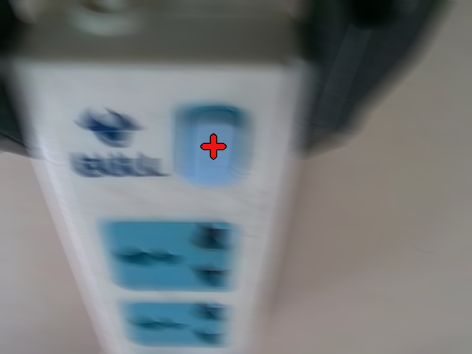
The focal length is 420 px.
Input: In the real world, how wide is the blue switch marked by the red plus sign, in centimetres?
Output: Around 1.2 centimeters
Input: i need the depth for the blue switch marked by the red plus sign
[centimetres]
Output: Around 7.9 centimeters
